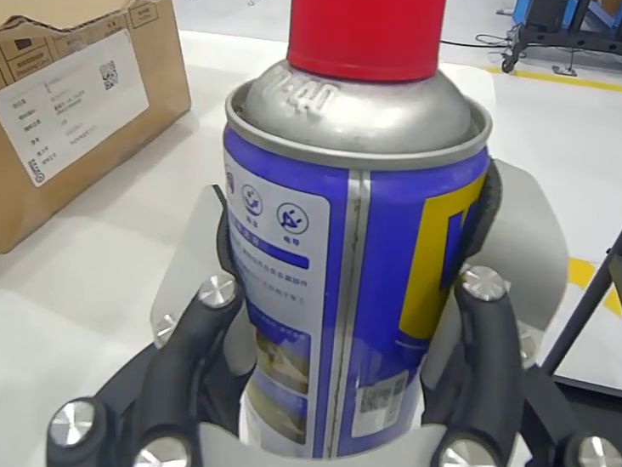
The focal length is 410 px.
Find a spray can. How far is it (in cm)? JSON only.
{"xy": [357, 157], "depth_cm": 7.6}
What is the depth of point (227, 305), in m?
0.087
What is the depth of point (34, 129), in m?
0.278
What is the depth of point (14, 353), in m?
0.228
